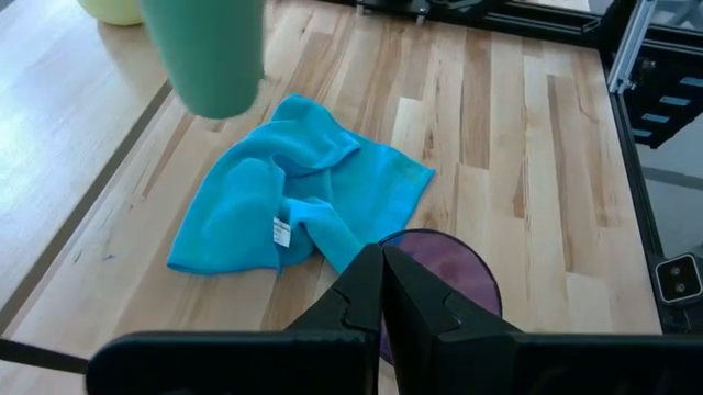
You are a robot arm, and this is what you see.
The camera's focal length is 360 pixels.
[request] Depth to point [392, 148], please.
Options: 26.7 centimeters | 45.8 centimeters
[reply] 45.8 centimeters
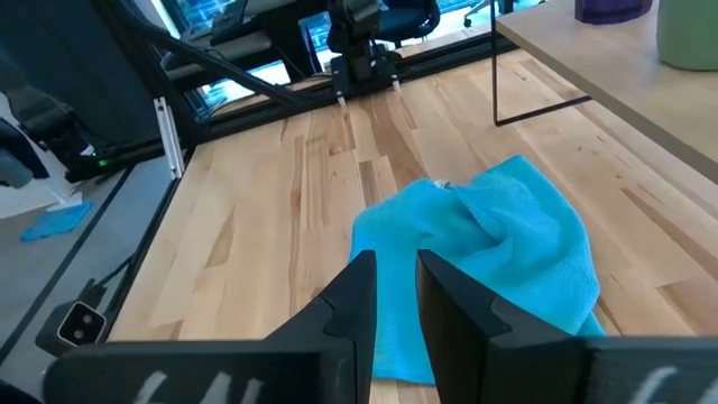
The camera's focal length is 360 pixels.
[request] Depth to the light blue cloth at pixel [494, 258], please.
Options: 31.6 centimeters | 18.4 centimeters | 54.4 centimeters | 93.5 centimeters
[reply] 31.6 centimeters
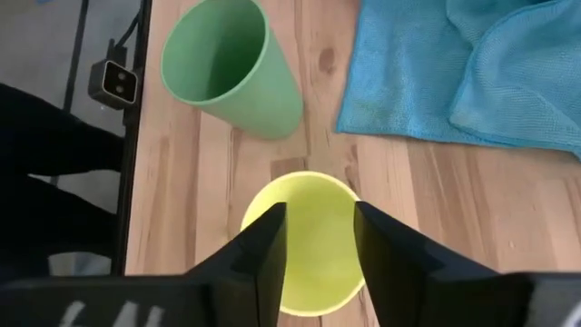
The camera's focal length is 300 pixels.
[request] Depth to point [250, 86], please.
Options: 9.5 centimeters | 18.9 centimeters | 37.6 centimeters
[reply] 18.9 centimeters
